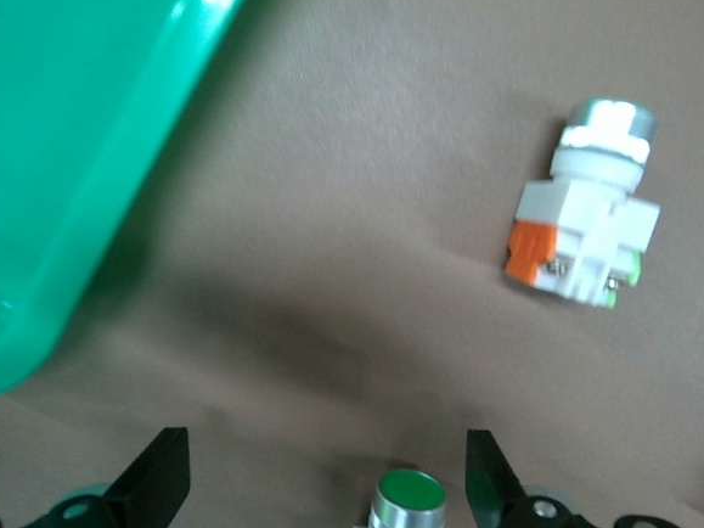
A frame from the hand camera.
The distance between the lens and pixel (153, 417) is 18 centimetres.
The photo places pixel (96, 431) at a depth of 18 centimetres.
Straight-line distance, pixel (96, 431) to pixel (387, 342): 12 centimetres.
